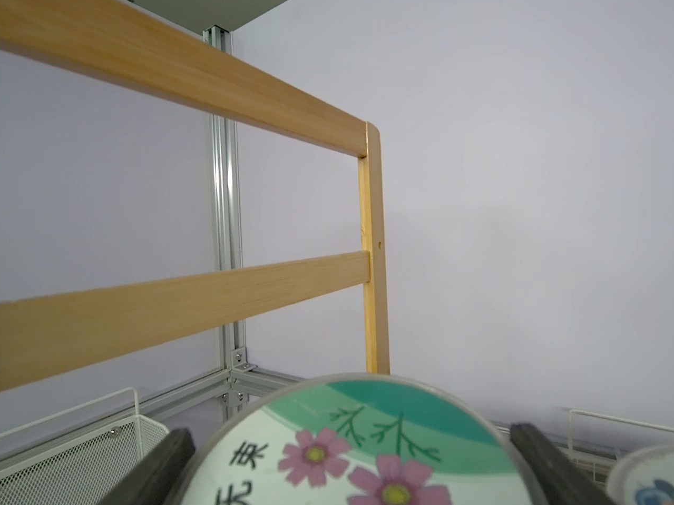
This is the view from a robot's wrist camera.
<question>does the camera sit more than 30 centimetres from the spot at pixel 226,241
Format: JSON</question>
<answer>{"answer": true}</answer>
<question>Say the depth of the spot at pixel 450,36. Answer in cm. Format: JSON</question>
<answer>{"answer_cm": 39.2}</answer>
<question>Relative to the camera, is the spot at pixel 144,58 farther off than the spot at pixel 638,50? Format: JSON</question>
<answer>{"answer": false}</answer>
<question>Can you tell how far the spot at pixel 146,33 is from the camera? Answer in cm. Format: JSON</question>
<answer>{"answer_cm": 11.3}</answer>
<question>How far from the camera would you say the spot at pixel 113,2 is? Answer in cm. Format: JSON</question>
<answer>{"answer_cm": 10.5}</answer>
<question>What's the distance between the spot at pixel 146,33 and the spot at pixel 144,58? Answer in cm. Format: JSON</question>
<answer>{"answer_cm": 0.8}</answer>
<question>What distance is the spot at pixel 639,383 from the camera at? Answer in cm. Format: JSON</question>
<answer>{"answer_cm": 32.0}</answer>
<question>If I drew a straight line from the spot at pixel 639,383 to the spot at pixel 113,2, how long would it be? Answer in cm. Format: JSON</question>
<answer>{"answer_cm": 44.5}</answer>
